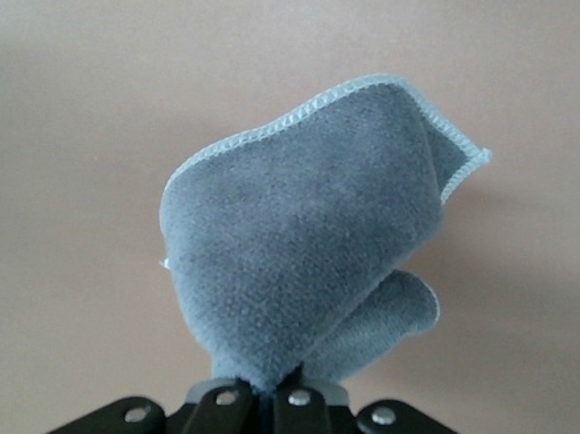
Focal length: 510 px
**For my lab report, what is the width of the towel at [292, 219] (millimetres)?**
92 mm, roughly.

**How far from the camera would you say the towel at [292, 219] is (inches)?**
It's 5.6 in away.

